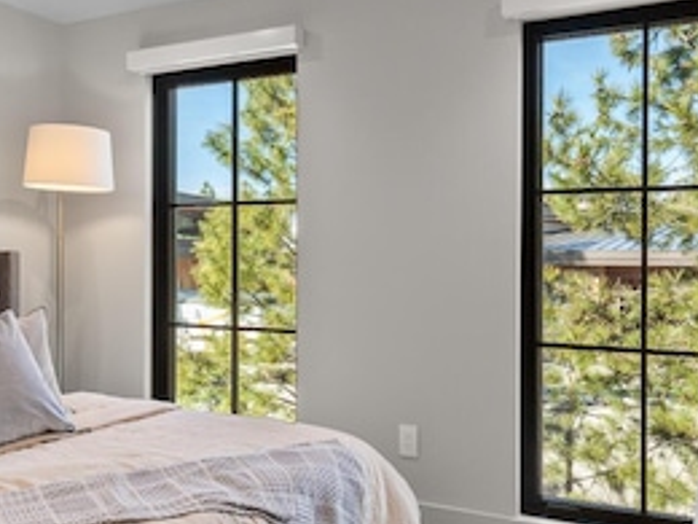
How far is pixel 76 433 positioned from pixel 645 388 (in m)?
2.10

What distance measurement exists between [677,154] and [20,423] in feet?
8.20

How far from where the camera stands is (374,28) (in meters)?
3.54

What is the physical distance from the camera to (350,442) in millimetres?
2685

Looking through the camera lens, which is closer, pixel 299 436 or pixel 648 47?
pixel 299 436

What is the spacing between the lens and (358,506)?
2484 millimetres

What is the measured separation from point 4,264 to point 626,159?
2791 millimetres

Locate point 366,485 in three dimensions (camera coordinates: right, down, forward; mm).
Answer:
(51, 709, 2563)

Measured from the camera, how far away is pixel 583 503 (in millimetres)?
3260

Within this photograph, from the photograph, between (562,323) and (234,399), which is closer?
(562,323)

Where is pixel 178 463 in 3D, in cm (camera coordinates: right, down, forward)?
(-48, 57, 226)

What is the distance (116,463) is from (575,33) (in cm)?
235

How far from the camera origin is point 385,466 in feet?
8.98

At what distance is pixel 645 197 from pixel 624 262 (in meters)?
0.26

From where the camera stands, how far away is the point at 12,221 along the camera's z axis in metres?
4.03

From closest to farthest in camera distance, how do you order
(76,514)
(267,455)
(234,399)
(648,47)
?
1. (76,514)
2. (267,455)
3. (648,47)
4. (234,399)

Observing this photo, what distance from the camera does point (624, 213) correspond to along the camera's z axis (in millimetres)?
3188

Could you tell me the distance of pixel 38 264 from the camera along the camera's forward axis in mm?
4208

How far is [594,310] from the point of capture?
3243 millimetres

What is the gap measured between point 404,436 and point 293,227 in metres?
1.09

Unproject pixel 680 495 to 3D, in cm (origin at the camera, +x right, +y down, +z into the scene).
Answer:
(124, 88, 310)

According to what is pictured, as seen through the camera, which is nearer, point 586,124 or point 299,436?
point 299,436

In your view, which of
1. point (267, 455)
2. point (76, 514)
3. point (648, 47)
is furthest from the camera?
point (648, 47)
